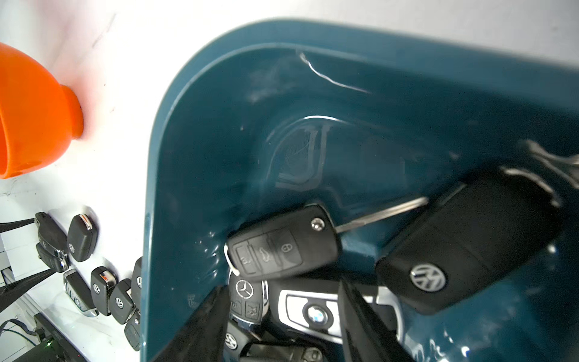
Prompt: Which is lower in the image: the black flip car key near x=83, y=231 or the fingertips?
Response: the fingertips

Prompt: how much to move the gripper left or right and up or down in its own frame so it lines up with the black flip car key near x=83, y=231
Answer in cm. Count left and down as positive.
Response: (+23.9, +7.1)

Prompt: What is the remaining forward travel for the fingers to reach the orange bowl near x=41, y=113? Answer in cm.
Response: 11.0

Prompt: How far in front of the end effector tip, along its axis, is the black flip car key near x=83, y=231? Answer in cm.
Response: 12.7

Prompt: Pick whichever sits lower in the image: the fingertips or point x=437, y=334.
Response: point x=437, y=334

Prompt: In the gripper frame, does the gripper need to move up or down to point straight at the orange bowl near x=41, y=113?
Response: up

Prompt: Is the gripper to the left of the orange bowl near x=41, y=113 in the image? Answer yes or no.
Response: no

